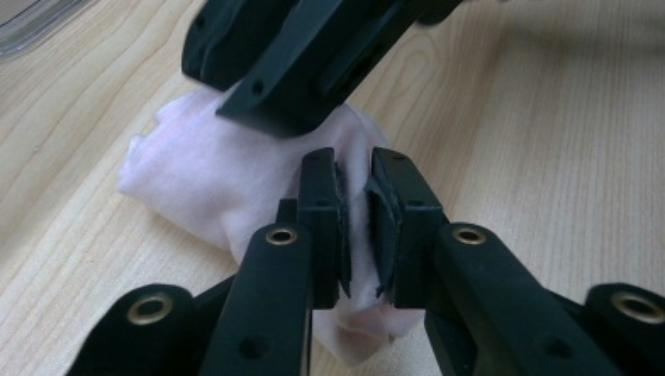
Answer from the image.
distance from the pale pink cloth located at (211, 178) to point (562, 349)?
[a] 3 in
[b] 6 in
a
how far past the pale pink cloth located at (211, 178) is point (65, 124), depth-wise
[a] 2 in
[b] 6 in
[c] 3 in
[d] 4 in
a
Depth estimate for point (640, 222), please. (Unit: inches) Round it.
5 in
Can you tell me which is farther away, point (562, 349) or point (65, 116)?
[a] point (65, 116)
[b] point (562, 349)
a
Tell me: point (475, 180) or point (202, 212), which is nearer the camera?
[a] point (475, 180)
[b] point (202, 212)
b
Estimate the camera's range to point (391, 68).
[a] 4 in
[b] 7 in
b
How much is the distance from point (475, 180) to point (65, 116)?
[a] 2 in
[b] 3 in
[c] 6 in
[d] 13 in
c
